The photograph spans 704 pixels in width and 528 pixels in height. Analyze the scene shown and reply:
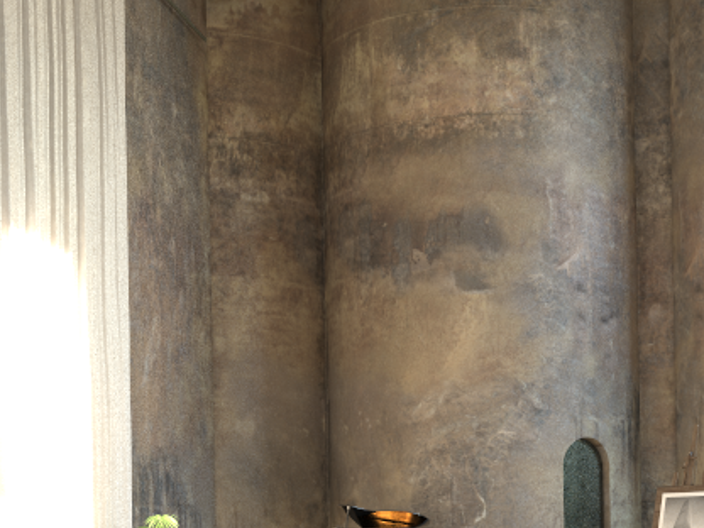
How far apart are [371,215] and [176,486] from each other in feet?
17.1

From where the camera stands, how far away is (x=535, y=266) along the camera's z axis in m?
22.3

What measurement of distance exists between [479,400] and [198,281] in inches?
180

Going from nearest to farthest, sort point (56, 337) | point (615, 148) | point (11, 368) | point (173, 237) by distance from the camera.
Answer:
point (11, 368) → point (56, 337) → point (173, 237) → point (615, 148)

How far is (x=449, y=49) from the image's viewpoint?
75.3ft

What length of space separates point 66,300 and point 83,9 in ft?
11.8

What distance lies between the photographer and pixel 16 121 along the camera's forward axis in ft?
54.1

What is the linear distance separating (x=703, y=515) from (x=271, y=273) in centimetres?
1171

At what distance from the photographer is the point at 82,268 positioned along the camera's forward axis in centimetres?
1781

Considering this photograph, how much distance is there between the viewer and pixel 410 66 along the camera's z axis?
75.9 feet

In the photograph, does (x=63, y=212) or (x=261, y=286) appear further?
(x=261, y=286)

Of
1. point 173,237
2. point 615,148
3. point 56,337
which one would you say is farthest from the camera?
point 615,148

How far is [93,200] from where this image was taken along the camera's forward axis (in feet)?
60.5

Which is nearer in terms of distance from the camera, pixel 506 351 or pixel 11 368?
pixel 11 368

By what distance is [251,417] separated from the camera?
23156mm

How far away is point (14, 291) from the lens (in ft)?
52.6

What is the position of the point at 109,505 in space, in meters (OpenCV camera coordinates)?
(-2.95, 2.90, 18.02)

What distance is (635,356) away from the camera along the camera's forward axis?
2330 cm

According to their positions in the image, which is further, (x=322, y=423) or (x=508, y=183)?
(x=322, y=423)

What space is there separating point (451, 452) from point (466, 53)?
19.4 ft

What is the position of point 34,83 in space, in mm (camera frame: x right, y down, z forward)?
(-3385, -1868, 16875)

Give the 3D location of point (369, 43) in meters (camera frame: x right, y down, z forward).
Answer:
(0.30, -3.28, 23.68)

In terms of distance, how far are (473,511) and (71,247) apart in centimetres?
737
